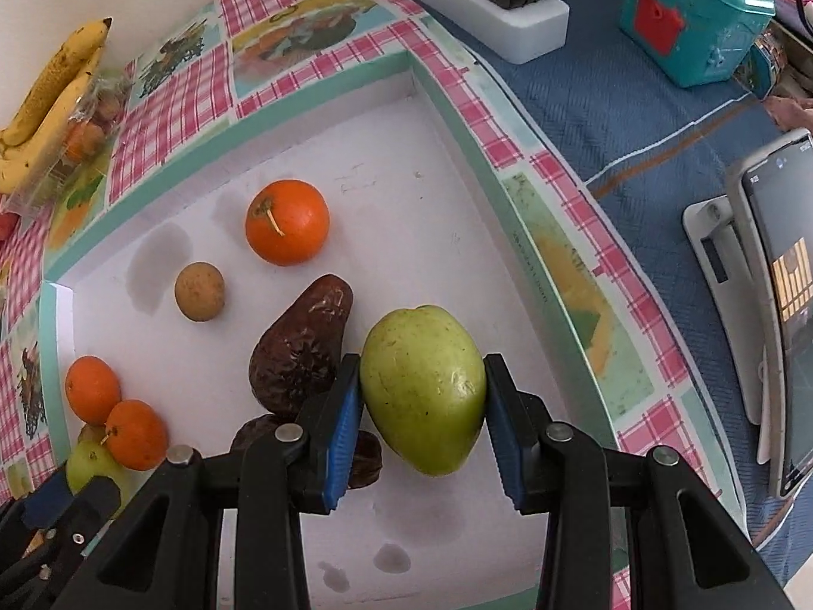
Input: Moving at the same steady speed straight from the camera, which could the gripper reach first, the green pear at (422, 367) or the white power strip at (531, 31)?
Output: the green pear
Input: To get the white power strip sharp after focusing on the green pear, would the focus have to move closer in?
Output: no
